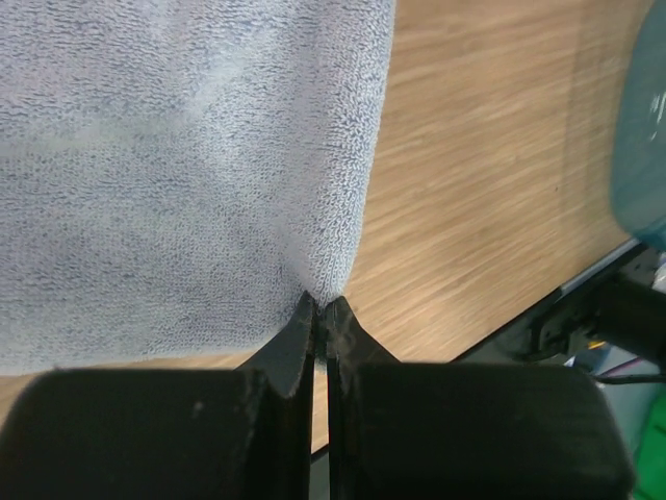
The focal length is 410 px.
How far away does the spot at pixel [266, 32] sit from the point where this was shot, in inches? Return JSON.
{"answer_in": 5.5}

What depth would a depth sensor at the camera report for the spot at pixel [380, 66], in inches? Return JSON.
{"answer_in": 5.0}

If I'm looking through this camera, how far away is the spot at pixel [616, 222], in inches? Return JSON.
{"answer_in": 14.4}

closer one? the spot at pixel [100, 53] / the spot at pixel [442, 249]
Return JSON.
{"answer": "spot at pixel [100, 53]"}

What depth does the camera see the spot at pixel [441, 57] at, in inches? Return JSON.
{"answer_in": 8.1}

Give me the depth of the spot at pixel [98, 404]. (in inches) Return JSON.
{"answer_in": 1.3}

